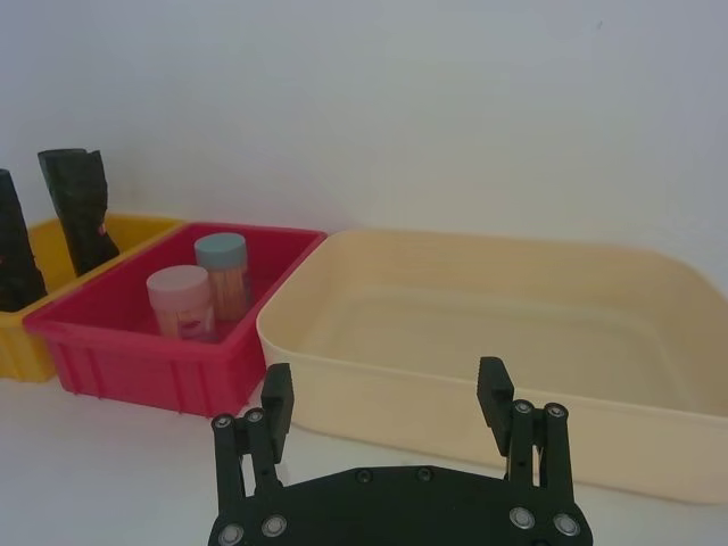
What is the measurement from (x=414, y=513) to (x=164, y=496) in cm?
25.2

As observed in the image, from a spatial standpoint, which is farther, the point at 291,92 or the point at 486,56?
the point at 291,92

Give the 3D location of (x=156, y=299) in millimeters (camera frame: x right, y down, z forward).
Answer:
(-170, 21, 361)

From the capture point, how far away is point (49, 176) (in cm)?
44.8

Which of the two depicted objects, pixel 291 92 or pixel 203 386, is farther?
pixel 291 92

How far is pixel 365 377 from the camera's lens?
0.276 metres

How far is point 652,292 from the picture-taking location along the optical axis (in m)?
0.448

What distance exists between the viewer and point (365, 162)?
484 millimetres

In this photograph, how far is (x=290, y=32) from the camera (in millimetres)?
440

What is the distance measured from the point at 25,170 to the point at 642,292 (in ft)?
2.479

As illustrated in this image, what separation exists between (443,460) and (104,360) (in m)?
0.259

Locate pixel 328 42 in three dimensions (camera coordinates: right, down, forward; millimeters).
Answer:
(-37, -226, 435)

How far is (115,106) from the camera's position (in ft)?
1.706

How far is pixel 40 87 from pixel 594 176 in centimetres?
63.1

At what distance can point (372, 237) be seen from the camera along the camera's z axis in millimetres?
499

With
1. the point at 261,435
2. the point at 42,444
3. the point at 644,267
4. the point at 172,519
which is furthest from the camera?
the point at 644,267

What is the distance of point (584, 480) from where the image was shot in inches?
11.18

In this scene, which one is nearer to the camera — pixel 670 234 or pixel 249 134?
pixel 670 234

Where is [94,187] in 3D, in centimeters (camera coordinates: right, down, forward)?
(-28.5, -9.1, 46.7)

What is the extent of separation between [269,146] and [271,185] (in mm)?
46

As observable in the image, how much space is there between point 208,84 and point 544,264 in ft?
1.347

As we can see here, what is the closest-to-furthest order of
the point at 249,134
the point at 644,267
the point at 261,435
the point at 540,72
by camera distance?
the point at 261,435 < the point at 540,72 < the point at 644,267 < the point at 249,134

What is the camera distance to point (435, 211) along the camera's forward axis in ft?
1.610
